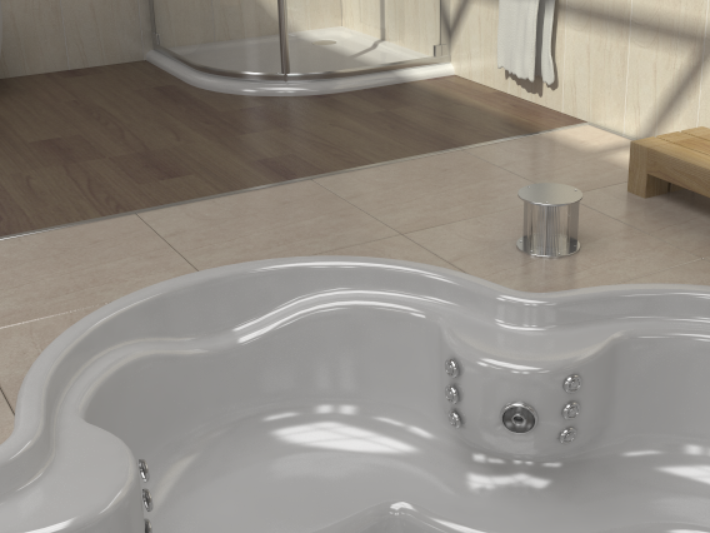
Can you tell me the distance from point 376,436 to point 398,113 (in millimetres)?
1471

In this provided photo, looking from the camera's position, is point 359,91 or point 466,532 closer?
point 466,532

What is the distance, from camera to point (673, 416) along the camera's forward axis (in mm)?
2346

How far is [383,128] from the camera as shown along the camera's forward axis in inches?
139

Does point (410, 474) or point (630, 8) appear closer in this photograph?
point (410, 474)

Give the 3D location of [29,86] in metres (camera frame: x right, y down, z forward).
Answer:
(-1.20, -0.66, 4.14)

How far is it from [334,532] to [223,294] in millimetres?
572

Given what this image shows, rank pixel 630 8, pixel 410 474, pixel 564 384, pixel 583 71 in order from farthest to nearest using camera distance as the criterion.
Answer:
pixel 583 71
pixel 630 8
pixel 410 474
pixel 564 384

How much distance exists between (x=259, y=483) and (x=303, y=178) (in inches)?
38.2

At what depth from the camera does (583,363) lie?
7.17 feet

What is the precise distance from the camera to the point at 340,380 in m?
2.54

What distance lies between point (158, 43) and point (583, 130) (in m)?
1.86

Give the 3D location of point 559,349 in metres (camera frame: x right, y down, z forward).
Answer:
(0.41, 0.17, 2.22)

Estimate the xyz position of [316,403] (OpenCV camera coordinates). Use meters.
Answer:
(-0.09, 0.31, 2.56)

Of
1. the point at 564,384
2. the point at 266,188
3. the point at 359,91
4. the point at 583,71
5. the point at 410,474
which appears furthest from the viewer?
the point at 359,91

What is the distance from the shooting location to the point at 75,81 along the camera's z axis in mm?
4200

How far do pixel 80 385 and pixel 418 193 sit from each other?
1.14 m

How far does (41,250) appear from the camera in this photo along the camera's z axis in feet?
8.71

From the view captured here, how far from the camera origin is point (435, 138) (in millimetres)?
3415

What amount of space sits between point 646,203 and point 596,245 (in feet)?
1.10

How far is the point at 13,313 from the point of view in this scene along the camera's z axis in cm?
234

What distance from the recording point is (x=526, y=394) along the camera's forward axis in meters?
2.18

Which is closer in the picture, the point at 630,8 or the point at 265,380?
the point at 265,380
